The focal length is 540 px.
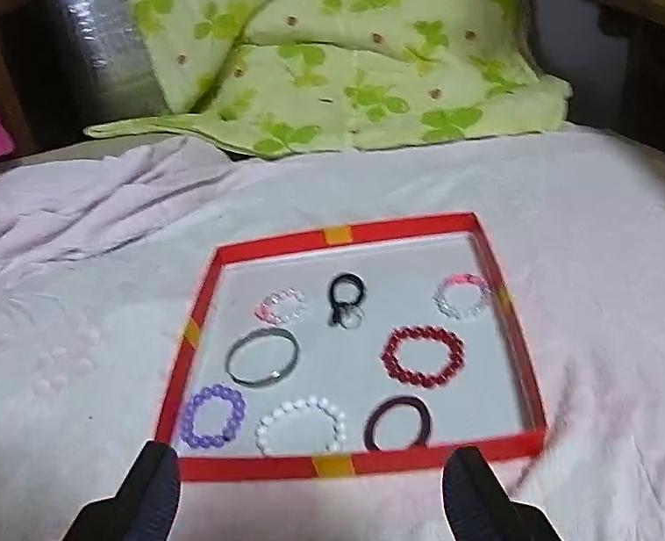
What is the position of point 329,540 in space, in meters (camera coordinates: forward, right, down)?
(0.300, -0.001, 0.164)

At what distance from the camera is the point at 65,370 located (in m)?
0.47

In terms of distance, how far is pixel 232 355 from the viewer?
1.462 ft

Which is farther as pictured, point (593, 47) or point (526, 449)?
point (593, 47)

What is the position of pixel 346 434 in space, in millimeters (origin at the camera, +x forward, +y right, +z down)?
(361, 11, 113)

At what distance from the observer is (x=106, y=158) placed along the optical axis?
751 mm

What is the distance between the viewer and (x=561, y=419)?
1.130ft

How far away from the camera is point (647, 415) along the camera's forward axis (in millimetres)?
330

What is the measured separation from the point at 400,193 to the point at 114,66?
806mm

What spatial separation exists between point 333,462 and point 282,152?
583 millimetres

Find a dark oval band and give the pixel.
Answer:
(396,424)

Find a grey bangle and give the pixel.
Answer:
(261, 357)

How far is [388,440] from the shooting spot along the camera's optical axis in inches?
13.78

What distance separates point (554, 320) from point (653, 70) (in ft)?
2.88

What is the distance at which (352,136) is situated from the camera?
0.80 metres

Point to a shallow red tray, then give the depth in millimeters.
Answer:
(518, 341), 384 millimeters

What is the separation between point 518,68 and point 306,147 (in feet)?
1.41

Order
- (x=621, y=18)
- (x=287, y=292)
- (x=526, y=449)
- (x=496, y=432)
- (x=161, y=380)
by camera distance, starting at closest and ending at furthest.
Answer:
(x=526, y=449) < (x=496, y=432) < (x=161, y=380) < (x=287, y=292) < (x=621, y=18)

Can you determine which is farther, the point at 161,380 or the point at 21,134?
the point at 21,134

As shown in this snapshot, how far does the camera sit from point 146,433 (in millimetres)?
398
